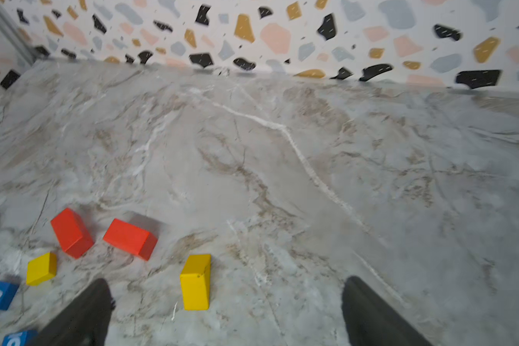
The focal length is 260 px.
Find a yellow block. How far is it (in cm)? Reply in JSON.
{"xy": [196, 285], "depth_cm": 29.6}
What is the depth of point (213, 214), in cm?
36.7
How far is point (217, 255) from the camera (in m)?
0.333
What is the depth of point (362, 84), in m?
0.469
